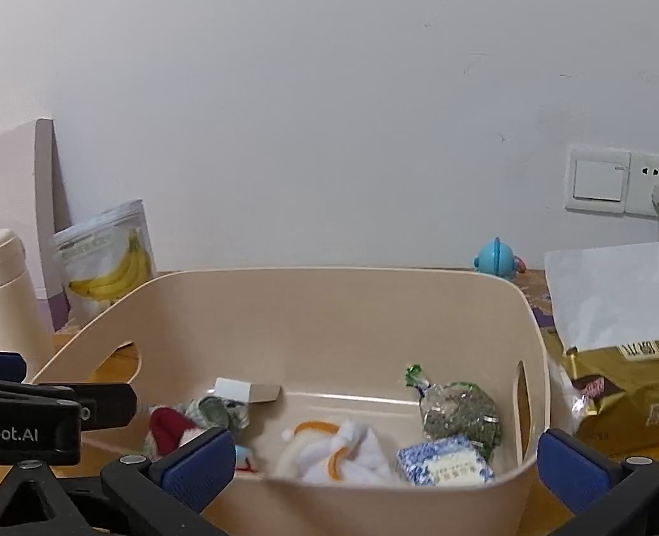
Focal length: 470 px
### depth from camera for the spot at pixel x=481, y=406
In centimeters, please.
Roughly 31.1 cm

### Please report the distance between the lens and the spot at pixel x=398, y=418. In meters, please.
Roughly 0.353 m

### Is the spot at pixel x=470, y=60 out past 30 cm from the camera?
Yes

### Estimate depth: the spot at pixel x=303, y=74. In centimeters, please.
Roughly 57.8 cm

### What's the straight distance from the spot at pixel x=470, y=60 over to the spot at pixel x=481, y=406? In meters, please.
Roughly 0.421 m

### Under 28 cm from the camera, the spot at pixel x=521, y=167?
No

